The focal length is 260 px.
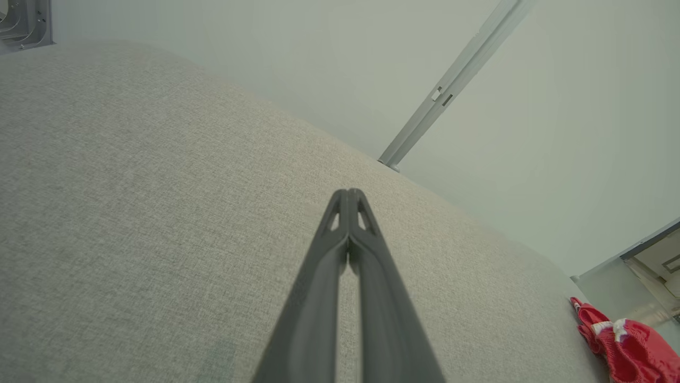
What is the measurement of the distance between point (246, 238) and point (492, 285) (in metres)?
0.333

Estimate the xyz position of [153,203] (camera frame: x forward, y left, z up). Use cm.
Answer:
(19.5, 14.4, -1.6)

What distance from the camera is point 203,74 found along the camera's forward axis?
385mm

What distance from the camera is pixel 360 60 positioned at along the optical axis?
25.26 inches

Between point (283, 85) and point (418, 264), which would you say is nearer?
point (418, 264)

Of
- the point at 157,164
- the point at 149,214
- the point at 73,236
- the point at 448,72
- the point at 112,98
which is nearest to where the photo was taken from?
the point at 73,236

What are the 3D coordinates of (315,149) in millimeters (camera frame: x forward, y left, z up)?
(372, 35, 47)

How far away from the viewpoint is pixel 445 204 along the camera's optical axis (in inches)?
19.32

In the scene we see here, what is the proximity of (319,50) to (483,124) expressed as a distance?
1.611 feet

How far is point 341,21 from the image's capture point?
59.7cm

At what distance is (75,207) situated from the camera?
0.166 metres

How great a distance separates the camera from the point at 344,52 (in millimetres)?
634

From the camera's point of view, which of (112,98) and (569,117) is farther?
(569,117)

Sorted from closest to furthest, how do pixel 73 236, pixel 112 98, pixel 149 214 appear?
pixel 73 236, pixel 149 214, pixel 112 98

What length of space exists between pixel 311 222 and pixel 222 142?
5.16 inches

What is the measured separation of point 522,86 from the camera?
0.657 metres

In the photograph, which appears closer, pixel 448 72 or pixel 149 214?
pixel 149 214

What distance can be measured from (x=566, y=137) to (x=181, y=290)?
95.3 cm

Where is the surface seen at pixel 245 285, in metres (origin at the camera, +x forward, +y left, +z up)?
(0.187, 0.069, -0.075)

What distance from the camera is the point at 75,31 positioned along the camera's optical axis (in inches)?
24.99

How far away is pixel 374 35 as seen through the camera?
0.610 meters

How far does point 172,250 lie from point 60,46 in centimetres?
32.2

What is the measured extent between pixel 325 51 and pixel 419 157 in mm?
408
